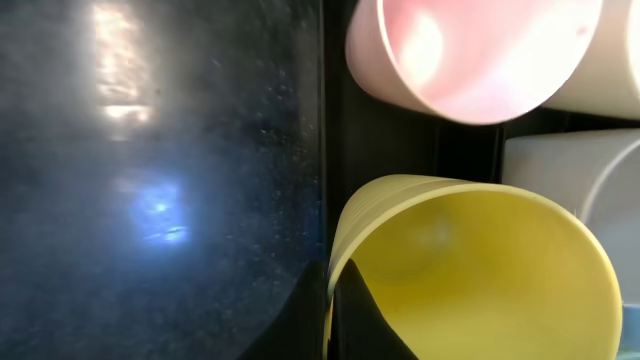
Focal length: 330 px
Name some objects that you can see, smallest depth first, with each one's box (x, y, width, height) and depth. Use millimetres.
1. white cup: [544, 0, 96, 120], 121 mm
2. black tray: [323, 0, 317, 360], 192 mm

